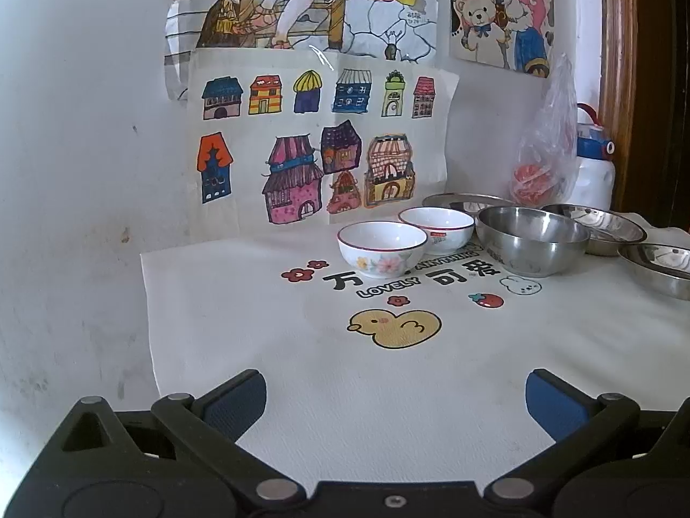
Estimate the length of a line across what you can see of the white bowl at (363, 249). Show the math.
Real size ≈ 8.0 cm
Opposite edges: (340, 249), (424, 249)
Size in the image = 424 - 340 = 84 px
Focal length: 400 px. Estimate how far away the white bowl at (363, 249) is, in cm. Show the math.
Depth = focal length * real size / size in the image = 400 * 8.0 / 84 = 38.1 cm
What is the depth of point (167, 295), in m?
0.340
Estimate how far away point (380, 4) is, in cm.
46.1
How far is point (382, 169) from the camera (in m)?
0.562
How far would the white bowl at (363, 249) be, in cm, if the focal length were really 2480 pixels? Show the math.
Depth = focal length * real size / size in the image = 2480 * 8.0 / 84 = 236.2 cm
